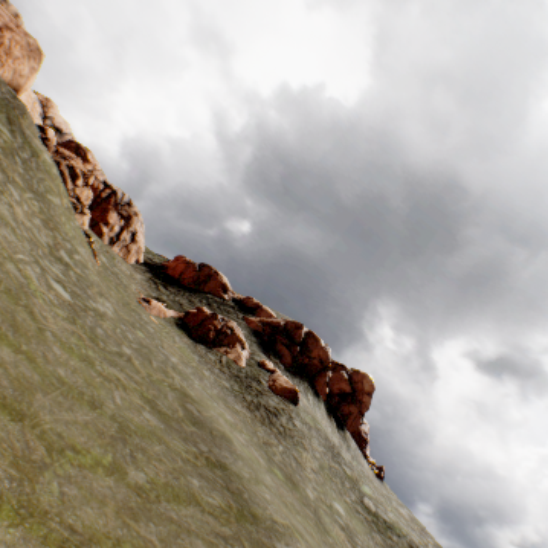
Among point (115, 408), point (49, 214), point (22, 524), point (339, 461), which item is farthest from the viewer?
point (339, 461)

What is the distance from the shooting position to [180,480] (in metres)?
17.0

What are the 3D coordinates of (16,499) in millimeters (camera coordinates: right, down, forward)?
(-4947, 4453, 10547)

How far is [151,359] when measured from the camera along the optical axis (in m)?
27.2

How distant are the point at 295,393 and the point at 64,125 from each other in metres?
61.3

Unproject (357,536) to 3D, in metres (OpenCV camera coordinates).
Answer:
(5.23, 15.94, 29.18)

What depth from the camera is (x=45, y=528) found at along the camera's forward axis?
10.5m

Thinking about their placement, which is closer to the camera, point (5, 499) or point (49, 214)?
point (5, 499)

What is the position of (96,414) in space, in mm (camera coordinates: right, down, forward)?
(-5493, 4510, 16753)

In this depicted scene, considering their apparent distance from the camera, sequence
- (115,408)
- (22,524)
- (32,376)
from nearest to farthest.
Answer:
(22,524), (32,376), (115,408)

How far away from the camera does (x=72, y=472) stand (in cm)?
1290

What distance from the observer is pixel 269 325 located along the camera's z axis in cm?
4979

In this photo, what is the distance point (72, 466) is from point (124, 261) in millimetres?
36498

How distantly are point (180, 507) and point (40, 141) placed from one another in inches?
1240

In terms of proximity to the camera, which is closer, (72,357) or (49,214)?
(72,357)

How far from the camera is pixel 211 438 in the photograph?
74.9 feet

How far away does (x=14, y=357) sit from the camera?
14.9 metres

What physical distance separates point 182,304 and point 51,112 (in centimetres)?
4617

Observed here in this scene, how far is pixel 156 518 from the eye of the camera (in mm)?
13947

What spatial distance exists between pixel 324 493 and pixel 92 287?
1855 cm

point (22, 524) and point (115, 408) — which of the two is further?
point (115, 408)

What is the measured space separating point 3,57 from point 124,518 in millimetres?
41927

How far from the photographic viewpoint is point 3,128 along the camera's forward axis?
31914mm
